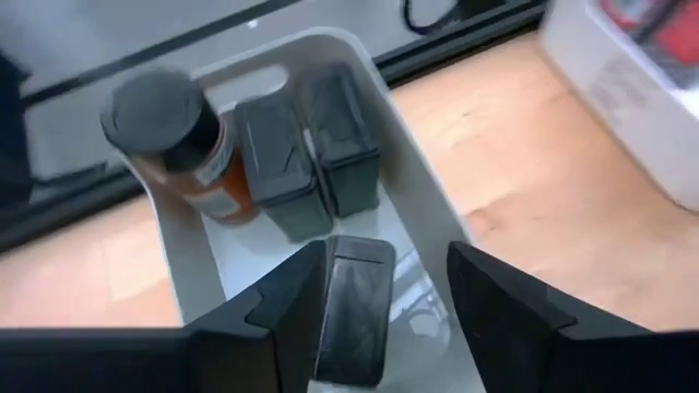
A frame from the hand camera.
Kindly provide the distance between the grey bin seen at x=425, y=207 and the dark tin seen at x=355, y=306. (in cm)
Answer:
Approx. 7.0 cm.
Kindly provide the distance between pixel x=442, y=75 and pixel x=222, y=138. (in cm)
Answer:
Approx. 18.5 cm.
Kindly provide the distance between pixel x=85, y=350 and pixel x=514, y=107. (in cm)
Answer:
Approx. 28.5 cm.
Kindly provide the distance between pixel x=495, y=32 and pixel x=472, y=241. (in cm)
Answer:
Approx. 19.6 cm.
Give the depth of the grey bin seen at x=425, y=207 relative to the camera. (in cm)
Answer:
Approx. 18.3 cm.
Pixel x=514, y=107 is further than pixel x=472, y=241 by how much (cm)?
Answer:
Approx. 11.1 cm.
